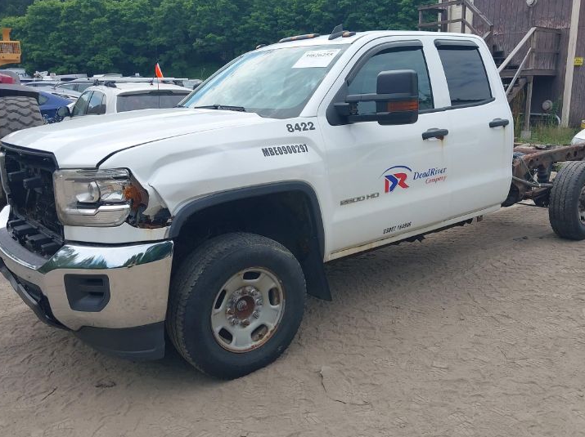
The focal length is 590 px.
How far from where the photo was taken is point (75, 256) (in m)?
3.03

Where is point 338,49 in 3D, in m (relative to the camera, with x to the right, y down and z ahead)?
(0.33, -1.21, 4.19)

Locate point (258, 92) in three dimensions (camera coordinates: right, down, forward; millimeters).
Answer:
(-243, -915, 4281)

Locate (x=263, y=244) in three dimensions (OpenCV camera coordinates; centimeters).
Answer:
(-17, 15, 346)

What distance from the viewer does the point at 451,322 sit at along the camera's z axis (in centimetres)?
428

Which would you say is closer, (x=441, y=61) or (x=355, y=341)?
(x=355, y=341)

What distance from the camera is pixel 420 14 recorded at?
61.3 ft

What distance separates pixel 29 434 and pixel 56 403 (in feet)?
0.94

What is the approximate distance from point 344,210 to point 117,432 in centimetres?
189

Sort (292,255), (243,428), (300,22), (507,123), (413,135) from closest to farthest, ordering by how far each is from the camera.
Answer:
(243,428), (292,255), (413,135), (507,123), (300,22)

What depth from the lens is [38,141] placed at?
3445mm

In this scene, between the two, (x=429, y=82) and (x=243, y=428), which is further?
(x=429, y=82)

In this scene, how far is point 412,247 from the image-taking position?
6.13 m

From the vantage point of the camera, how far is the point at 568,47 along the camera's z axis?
1663 cm

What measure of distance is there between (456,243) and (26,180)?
4.32 metres

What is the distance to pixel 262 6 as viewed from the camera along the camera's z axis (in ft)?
154

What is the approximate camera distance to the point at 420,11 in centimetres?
1806

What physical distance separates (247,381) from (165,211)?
3.80 feet

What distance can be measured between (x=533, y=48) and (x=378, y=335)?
14.7 meters

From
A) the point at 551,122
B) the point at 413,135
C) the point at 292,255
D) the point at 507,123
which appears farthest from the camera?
the point at 551,122

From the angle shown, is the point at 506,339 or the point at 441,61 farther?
the point at 441,61

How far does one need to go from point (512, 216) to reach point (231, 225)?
194 inches

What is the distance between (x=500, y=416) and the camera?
3.11 meters
